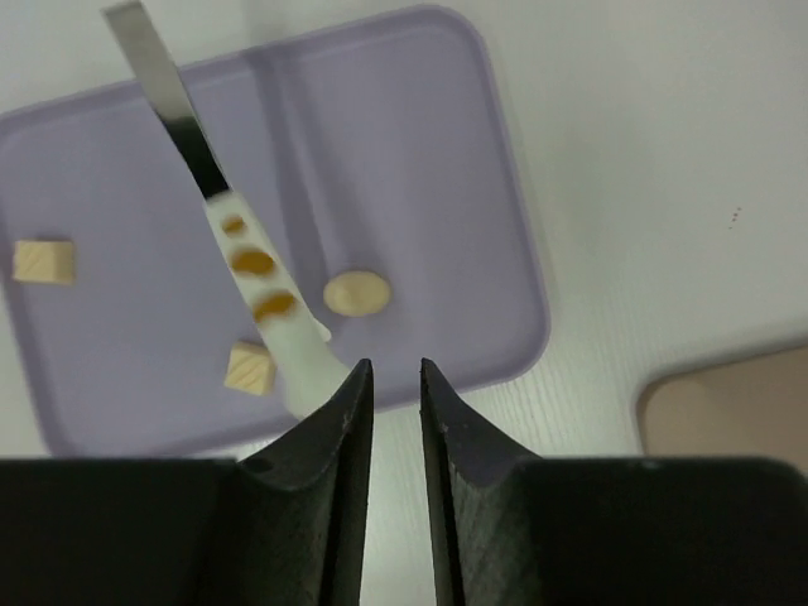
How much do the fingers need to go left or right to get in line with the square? 84 mm left
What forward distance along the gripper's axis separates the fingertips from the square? 76 mm
